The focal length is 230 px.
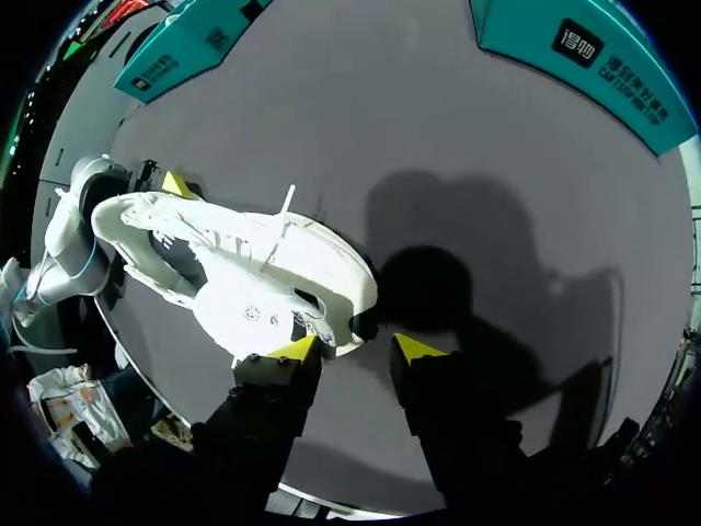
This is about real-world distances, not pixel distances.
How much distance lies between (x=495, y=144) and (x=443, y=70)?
0.10 meters

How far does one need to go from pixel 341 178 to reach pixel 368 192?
27mm

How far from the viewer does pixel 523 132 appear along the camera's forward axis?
0.494ft

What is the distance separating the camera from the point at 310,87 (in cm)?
20.1

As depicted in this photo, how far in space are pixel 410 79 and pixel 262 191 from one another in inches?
7.22

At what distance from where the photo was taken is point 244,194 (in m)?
0.21

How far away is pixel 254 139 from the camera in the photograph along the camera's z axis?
0.701 ft

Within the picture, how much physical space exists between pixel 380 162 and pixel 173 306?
312mm

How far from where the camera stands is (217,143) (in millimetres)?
229

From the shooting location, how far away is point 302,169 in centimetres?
19.7

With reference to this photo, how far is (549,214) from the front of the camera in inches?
5.71

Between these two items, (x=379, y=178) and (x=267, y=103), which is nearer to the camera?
(x=379, y=178)

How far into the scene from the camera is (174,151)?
0.840 ft

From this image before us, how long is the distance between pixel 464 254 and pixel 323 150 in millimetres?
149

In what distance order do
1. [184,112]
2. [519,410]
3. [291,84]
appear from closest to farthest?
[519,410] < [291,84] < [184,112]

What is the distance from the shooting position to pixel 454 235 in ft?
0.54

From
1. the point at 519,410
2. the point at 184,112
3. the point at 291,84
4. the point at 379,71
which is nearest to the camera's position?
the point at 519,410

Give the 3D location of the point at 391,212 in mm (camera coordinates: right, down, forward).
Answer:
(28, -31, 178)

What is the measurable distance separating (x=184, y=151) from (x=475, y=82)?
1.246ft

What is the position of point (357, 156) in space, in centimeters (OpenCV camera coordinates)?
(0.2, -8.2, 18.6)

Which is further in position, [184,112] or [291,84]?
[184,112]

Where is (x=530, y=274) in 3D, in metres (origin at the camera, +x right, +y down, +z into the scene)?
(0.142, 0.018, 0.149)
